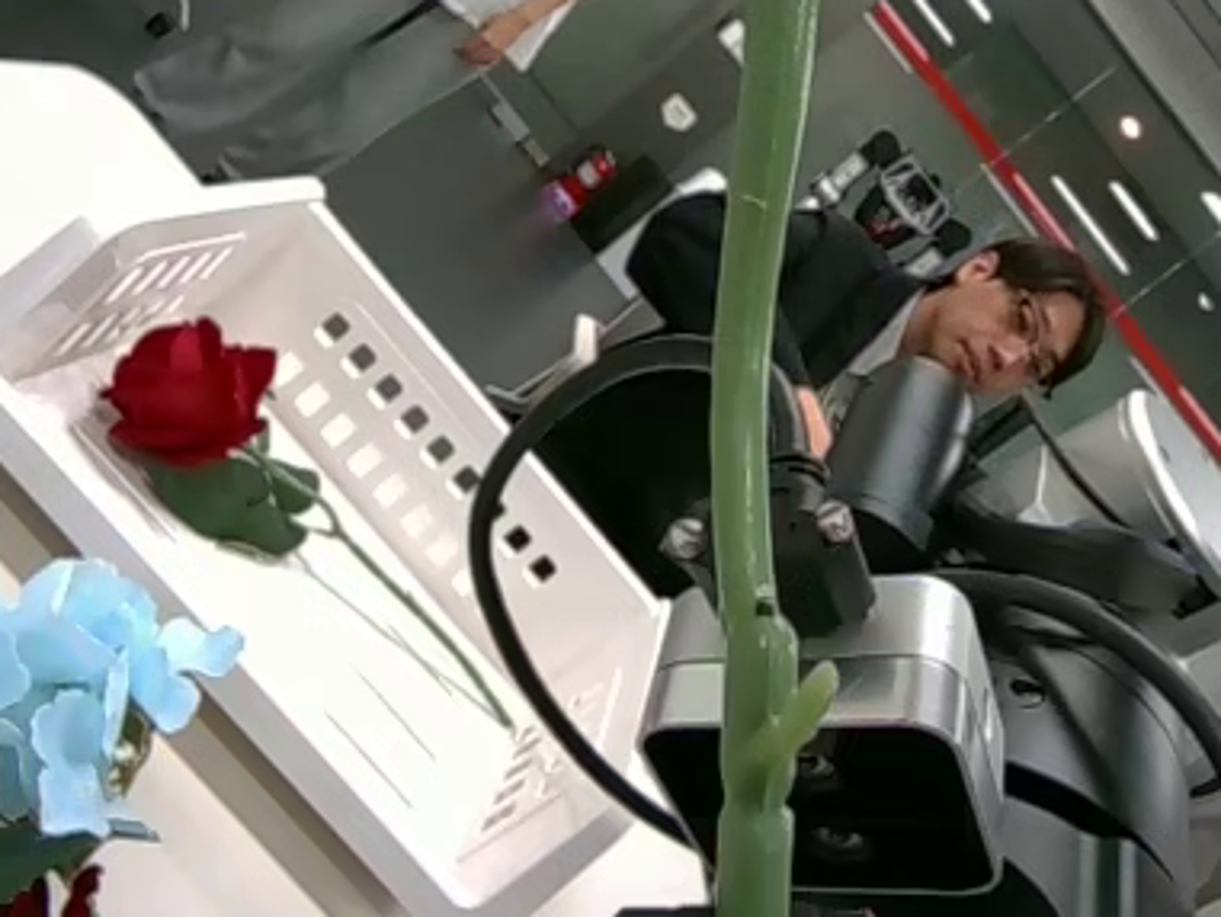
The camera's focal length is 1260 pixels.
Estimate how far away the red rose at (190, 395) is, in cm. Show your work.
True span ≈ 7.5 cm
Edges: (123, 362), (260, 430)
Span in the image = √((260 − 123)² + (430 − 362)²) = 153 px
Depth = focal length × true span / span in the image = 1260 × 7.5 / 153 = 61.8 cm
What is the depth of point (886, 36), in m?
5.493
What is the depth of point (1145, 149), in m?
5.426
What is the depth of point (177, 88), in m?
2.656
